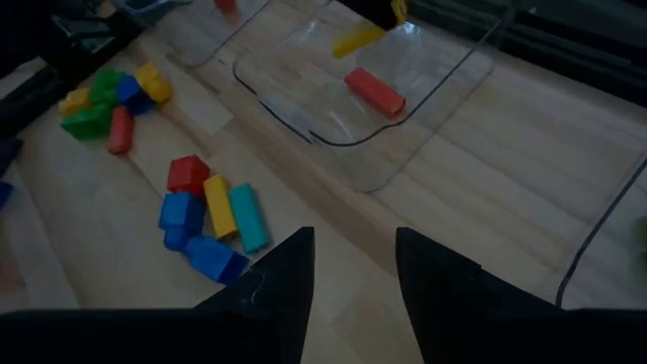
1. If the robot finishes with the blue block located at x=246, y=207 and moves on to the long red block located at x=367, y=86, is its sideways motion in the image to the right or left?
right
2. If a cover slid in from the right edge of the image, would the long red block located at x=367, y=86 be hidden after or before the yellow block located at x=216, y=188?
before
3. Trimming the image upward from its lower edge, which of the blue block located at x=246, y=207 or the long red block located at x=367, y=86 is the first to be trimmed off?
the blue block
